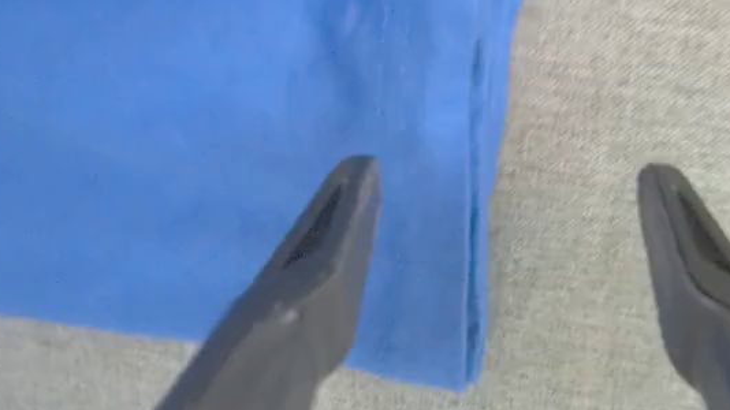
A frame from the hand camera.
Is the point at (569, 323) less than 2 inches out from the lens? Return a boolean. False
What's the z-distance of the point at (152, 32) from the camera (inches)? 5.4 inches.
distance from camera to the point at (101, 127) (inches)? Somewhere near 5.8 inches.
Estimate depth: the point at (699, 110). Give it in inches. Roughly 4.7 inches from the viewpoint.
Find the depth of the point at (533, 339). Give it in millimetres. Maybe 143 millimetres.
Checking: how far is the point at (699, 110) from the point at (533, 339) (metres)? They're about 0.059 metres apart.
